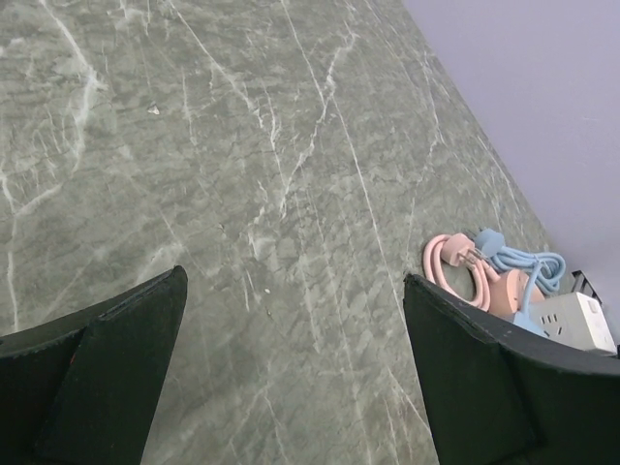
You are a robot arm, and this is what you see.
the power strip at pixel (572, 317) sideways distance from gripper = right by 0.28 m
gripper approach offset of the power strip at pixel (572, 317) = 0.11 m
